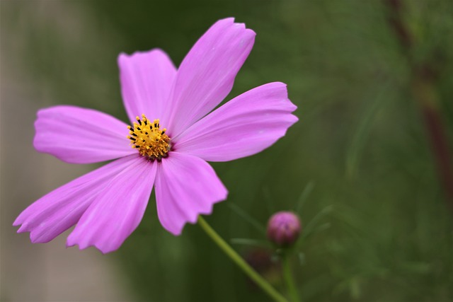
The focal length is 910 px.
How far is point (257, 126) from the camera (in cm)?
20.7
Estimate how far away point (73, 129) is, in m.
0.246
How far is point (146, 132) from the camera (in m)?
0.238
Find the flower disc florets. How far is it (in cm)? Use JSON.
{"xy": [149, 138], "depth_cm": 23.7}
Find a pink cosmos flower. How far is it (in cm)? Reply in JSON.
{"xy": [156, 143], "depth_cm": 23.4}
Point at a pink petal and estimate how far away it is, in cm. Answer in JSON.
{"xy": [241, 125], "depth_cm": 21.0}
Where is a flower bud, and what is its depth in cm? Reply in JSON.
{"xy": [284, 228], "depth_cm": 23.0}
